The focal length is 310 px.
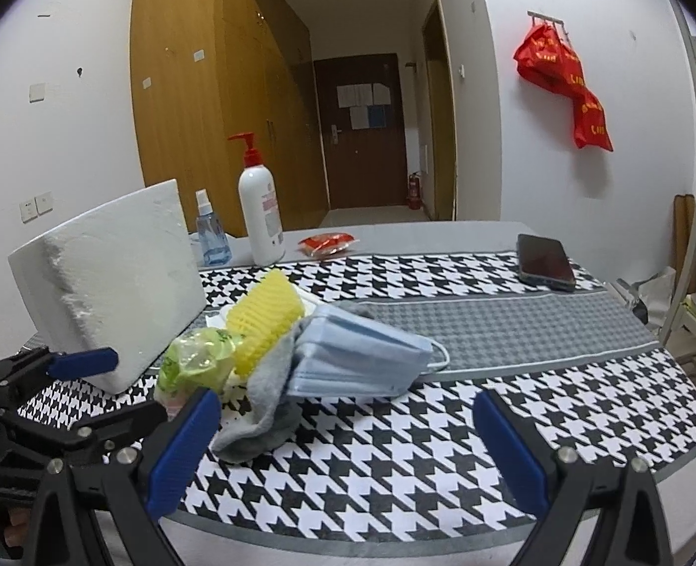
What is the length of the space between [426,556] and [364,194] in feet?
13.126

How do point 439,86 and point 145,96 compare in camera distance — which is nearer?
point 145,96

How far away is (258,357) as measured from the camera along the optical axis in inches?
7.44

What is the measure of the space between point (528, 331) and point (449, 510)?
0.185m

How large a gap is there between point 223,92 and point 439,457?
65.97 inches

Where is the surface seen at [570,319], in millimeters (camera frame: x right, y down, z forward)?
(228, 34, 247)

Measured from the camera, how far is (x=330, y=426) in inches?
7.16

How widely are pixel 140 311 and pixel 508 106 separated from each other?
1412mm

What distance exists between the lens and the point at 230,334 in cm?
18.2

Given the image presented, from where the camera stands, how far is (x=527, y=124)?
1026 millimetres

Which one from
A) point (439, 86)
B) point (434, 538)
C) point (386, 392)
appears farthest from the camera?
point (439, 86)

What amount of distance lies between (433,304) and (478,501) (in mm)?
206

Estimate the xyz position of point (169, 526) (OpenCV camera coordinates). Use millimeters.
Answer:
(-106, 141, 111)

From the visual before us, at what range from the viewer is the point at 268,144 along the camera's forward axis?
1.875 metres

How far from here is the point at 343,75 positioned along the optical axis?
3.172 meters

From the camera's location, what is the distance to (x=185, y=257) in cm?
30.6

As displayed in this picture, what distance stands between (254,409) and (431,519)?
0.380 ft

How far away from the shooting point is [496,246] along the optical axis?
0.431 m

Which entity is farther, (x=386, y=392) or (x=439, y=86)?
(x=439, y=86)

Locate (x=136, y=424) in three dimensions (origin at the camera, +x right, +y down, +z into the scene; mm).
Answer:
(-104, 67, 110)

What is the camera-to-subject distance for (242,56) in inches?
53.69

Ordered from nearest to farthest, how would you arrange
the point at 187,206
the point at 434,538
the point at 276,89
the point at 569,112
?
the point at 434,538, the point at 569,112, the point at 187,206, the point at 276,89

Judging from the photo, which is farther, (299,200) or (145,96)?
(299,200)
